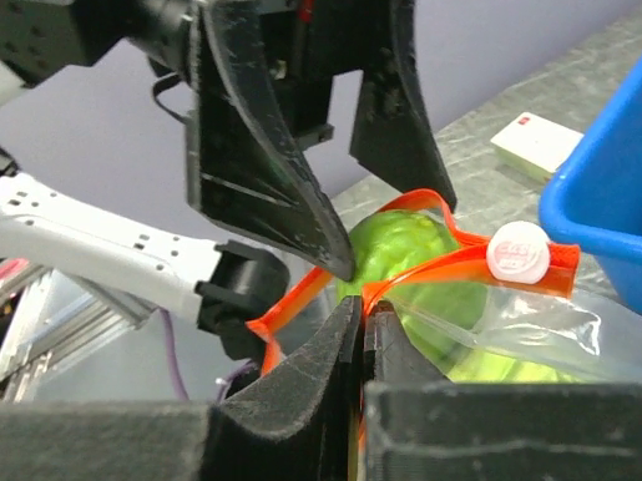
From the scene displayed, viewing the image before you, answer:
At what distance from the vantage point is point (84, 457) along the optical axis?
1.34 inches

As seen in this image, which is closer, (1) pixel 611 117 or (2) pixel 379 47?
(2) pixel 379 47

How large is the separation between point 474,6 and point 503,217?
0.30m

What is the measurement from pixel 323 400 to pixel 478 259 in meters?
0.09

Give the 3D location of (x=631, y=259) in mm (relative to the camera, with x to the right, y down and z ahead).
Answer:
(184, 12, 300)

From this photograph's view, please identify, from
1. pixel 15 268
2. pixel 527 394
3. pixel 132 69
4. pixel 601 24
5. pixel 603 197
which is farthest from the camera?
pixel 15 268

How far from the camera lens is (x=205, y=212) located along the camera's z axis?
25.5 cm

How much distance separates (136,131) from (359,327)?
65.0cm

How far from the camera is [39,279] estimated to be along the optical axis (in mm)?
1237

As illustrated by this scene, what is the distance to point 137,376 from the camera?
0.75m

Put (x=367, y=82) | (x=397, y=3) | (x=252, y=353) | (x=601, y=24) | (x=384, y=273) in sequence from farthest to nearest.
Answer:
(x=601, y=24) > (x=252, y=353) > (x=367, y=82) > (x=397, y=3) > (x=384, y=273)

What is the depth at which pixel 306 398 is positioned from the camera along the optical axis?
0.261 feet

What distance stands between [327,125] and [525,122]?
37.2cm

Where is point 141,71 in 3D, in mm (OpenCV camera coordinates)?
(-209, -199, 668)

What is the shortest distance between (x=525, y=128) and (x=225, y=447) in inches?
24.02

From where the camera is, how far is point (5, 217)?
0.47 metres

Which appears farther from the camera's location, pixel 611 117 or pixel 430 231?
pixel 611 117

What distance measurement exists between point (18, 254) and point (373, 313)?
17.32 inches

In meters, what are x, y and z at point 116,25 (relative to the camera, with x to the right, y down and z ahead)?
(-0.111, -0.118, 0.313)

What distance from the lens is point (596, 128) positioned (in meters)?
0.38

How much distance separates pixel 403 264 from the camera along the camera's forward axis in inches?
8.60

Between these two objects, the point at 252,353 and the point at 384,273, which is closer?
the point at 384,273

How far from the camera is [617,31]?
67.3cm
